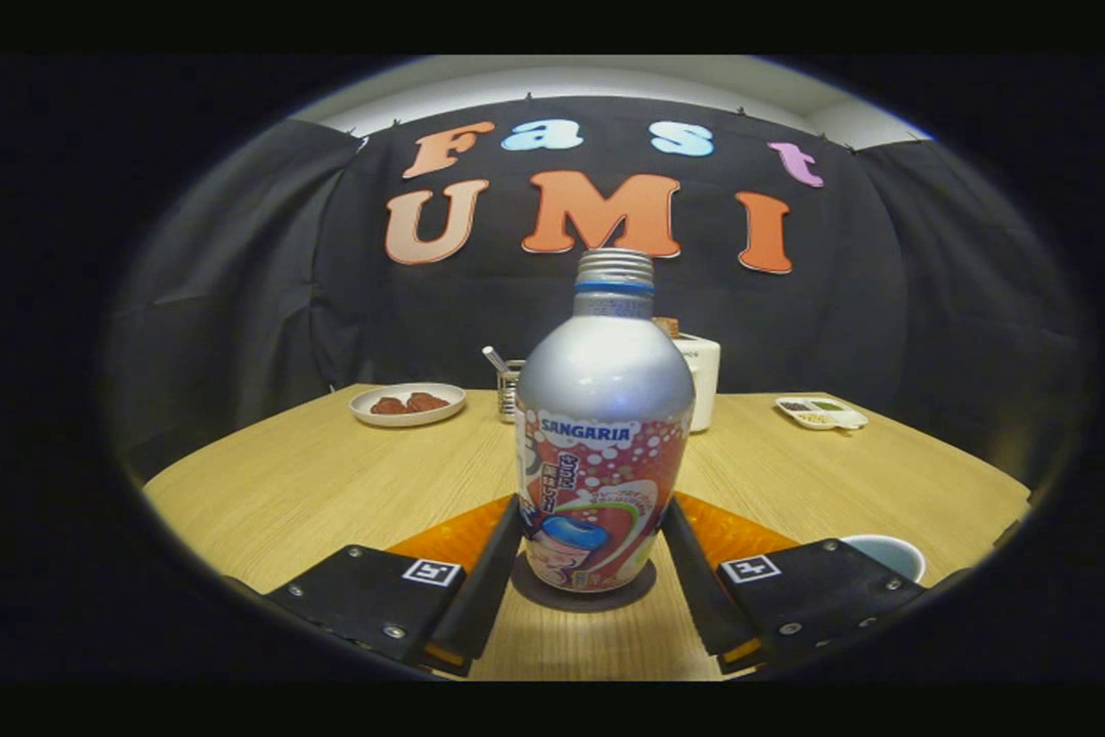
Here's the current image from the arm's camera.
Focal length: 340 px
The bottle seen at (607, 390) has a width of 2 inches.
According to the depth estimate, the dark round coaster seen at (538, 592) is 6 inches from the camera.
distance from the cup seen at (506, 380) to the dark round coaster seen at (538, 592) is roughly 15 inches
